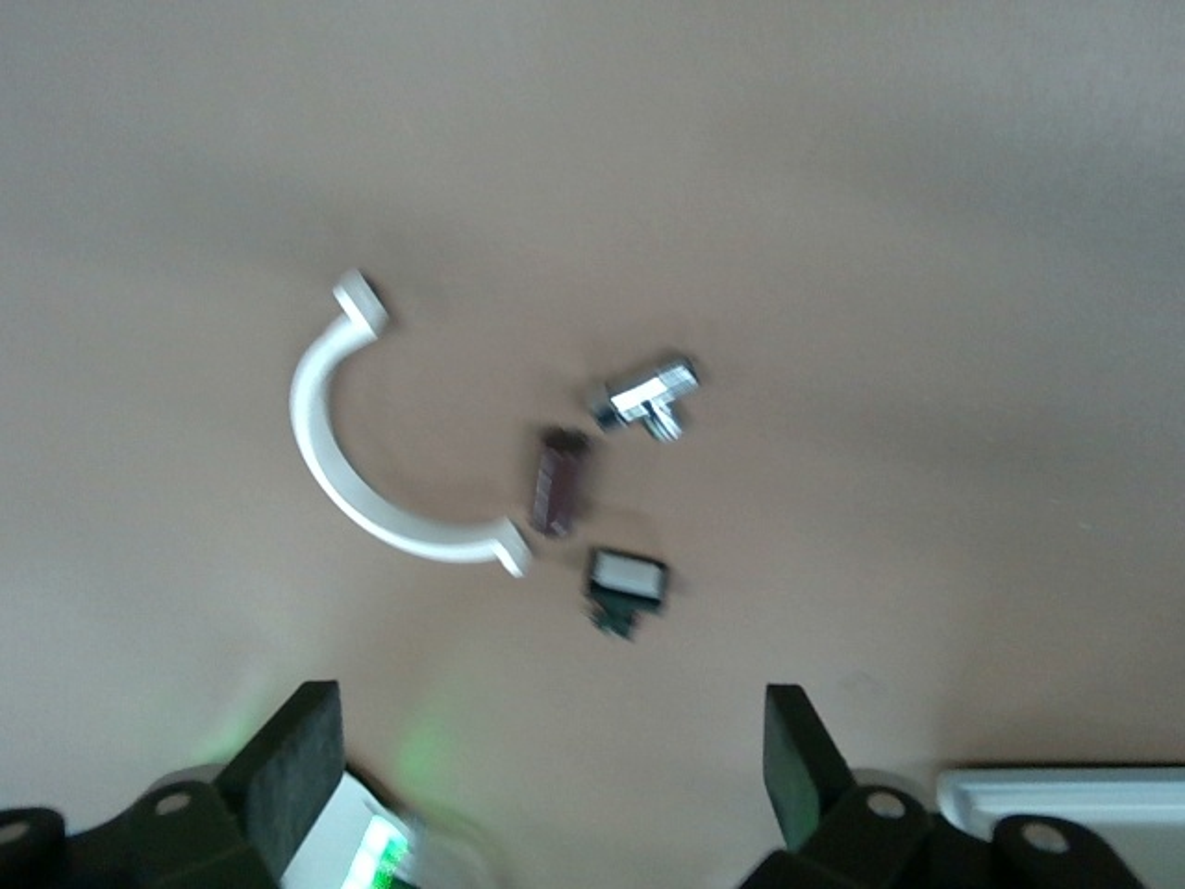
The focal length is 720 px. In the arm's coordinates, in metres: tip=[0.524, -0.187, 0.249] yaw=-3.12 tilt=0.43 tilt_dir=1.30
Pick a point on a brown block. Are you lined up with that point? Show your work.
Brown block: pixel (560, 478)
Going straight down, the gripper lands at: (639, 340)
Gap right in the picture: about -0.044 m
Gap up in the picture: about -0.078 m
Picture right, in the arm's axes = (cos(yaw), sin(yaw)) = (cos(-3.12), sin(-3.12)) = (-1.000, -0.022)
Picture up, in the arm's axes = (-sin(yaw), cos(yaw)) = (0.022, -1.000)
Move = gap right * picture right + gap up * picture up = -0.044 * (-1.000, -0.022) + (-0.078) * (0.022, -1.000) = (0.042, 0.079) m
New position = tip + move = (0.524, -0.187) + (0.042, 0.079) = (0.566, -0.108) m
Distance to move = sqrt(0.042^2 + 0.079^2) = 0.089 m
Lined up (within 0.02 m)? 0.089 >= 0.02, so no
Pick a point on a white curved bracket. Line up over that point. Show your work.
White curved bracket: pixel (337, 471)
Going straight down, the gripper lands at: (639, 340)
Gap right in the picture: about -0.187 m
Gap up in the picture: about -0.088 m
Picture right, in the arm's axes = (cos(yaw), sin(yaw)) = (cos(-3.12), sin(-3.12)) = (-1.000, -0.022)
Picture up, in the arm's axes = (-sin(yaw), cos(yaw)) = (0.022, -1.000)
Move = gap right * picture right + gap up * picture up = -0.187 * (-1.000, -0.022) + (-0.088) * (0.022, -1.000) = (0.185, 0.092) m
New position = tip + move = (0.524, -0.187) + (0.185, 0.092) = (0.709, -0.095) m
Distance to move = sqrt(0.185^2 + 0.092^2) = 0.207 m
Lined up before moving (within 0.02 m)? 0.207 >= 0.02, so no
